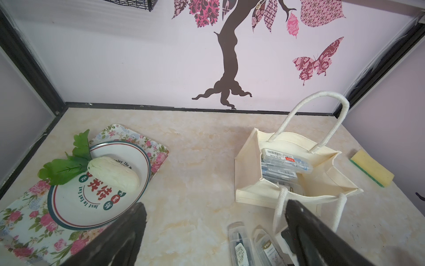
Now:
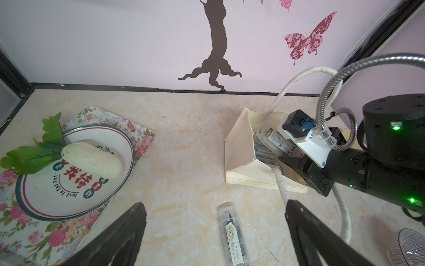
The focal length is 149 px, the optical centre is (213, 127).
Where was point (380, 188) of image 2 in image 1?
moved
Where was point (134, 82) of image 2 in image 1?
[152, 101]
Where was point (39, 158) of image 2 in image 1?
[68, 170]
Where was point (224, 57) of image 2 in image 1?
[235, 79]
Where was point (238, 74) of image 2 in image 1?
[248, 94]
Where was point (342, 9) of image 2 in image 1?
[349, 35]
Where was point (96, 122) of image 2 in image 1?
[117, 138]
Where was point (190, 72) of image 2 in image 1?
[203, 93]
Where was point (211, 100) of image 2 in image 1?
[222, 118]
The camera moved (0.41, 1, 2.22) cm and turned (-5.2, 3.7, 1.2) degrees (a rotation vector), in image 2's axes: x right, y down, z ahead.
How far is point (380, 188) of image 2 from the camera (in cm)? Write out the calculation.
Same point in image 1: it moved, so can't triangulate
Depth by eye: about 19.4 cm
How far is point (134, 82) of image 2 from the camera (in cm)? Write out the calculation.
Same point in image 1: (152, 101)
Lens distortion: small
With the camera's turn undone = (152, 101) rotated by (5.2, -3.7, -1.2) degrees = (138, 87)
Disparity in y = 87 - 82 = 5 px, too small to triangulate
Depth by eye: about 52.2 cm
